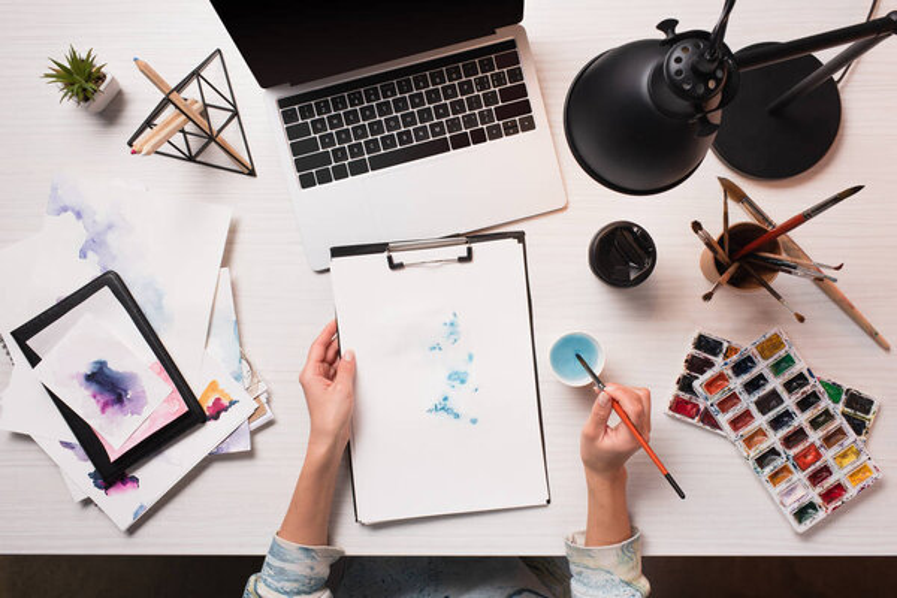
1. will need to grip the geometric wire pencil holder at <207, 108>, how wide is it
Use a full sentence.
The real width of the geometric wire pencil holder at <207, 108> is roughly 11.6 centimeters.
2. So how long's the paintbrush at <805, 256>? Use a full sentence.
The true length of the paintbrush at <805, 256>, not its pixel size, is 26.0 centimeters.
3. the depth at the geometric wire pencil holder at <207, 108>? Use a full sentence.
The scene depth at the geometric wire pencil holder at <207, 108> is 80.0 centimeters.
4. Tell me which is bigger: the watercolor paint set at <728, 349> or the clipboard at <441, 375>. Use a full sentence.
Between the watercolor paint set at <728, 349> and the clipboard at <441, 375>, the physically larger object is the clipboard.
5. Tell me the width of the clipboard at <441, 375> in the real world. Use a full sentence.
Edge to edge, the clipboard at <441, 375> spans 19.4 centimeters.
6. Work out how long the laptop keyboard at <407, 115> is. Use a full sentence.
The longest side of the laptop keyboard at <407, 115> is approximately 26.7 centimeters.
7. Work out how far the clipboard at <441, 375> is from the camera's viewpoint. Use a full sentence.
The clipboard at <441, 375> has a depth from the camera of 75.9 centimeters.
